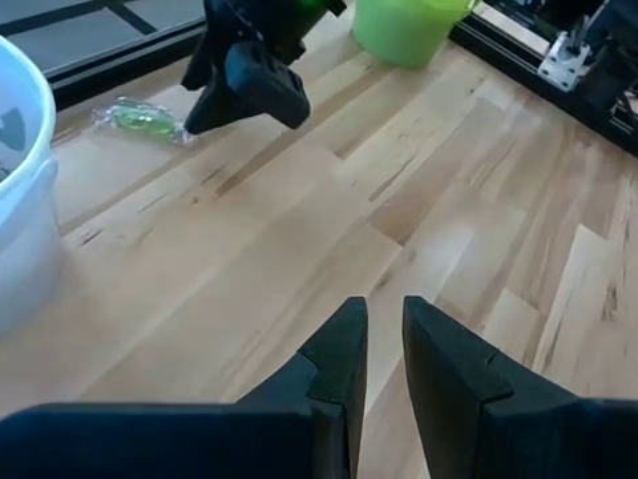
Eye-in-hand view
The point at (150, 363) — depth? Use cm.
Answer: That's 25.4 centimetres.
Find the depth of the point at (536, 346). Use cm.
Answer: That's 32.5 centimetres.
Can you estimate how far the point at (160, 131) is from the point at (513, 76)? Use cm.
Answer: My estimate is 47.1 centimetres.
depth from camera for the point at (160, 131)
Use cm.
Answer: I'd estimate 35.8 centimetres.
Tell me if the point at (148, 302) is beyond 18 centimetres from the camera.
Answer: yes
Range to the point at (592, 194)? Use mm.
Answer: I'd say 464 millimetres.
